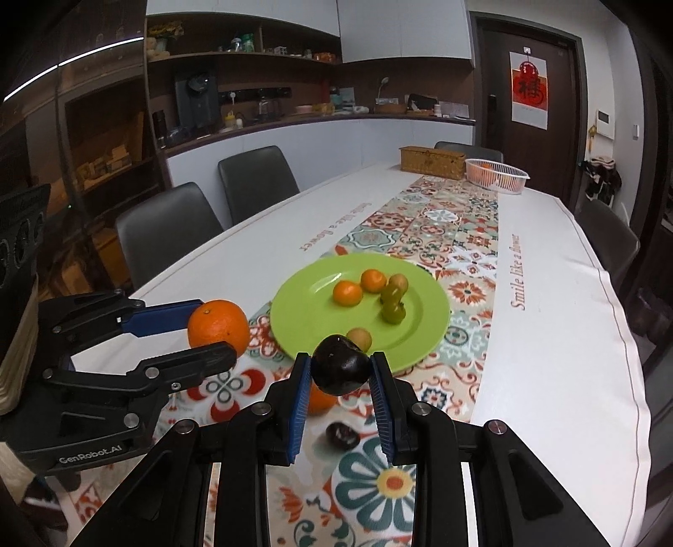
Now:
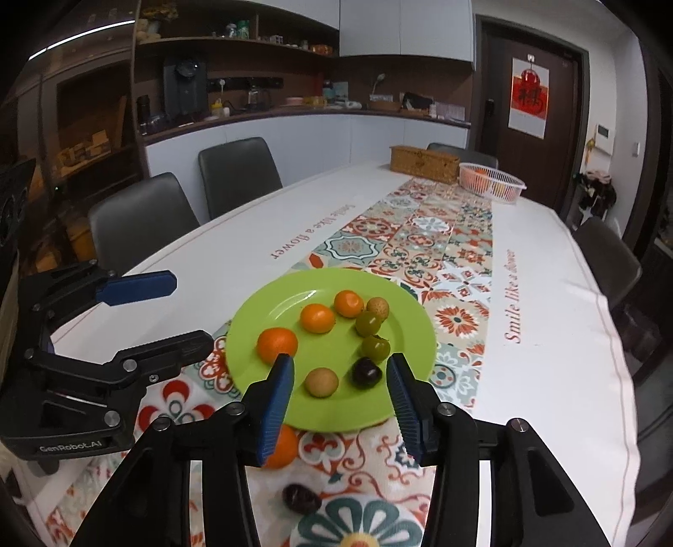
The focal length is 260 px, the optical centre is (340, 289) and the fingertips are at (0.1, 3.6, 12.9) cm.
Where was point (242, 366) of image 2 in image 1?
[286, 334]
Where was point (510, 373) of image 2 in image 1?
[517, 333]
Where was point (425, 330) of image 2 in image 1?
[440, 301]
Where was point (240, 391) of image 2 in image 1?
[286, 355]
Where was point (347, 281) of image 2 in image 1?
[370, 264]
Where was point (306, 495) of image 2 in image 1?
[347, 431]
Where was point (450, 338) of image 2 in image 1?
[462, 306]
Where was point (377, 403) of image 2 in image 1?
[403, 356]
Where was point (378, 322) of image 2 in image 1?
[400, 293]
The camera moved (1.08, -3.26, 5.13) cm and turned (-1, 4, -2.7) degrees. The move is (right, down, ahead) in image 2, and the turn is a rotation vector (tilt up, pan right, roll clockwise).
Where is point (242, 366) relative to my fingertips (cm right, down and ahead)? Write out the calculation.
Match in image 1: (286, 334)
Lens distortion: too large to triangulate
Depth by eye ≈ 22.7 cm
Right of the camera ≈ -9.3 cm
Down from the camera ≈ 7.3 cm
Offset = (right, down, depth) - fingertips = (-9.3, 7.3, 22.7) - (0.1, 3.6, 12.9) = (-9.4, 3.7, 9.8) cm
If I closed now, would that point be between the fingertips? no
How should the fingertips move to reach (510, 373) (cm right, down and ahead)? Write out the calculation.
Match in image 1: (517, 333)
Lens distortion: too large to triangulate
Depth by eye ≈ 23.4 cm
Right of the camera ≈ 19.0 cm
Down from the camera ≈ 9.3 cm
Offset = (right, down, depth) - fingertips = (19.0, 9.3, 23.4) - (0.1, 3.6, 12.9) = (18.9, 5.7, 10.5) cm
If I closed now, would that point be between the fingertips? no
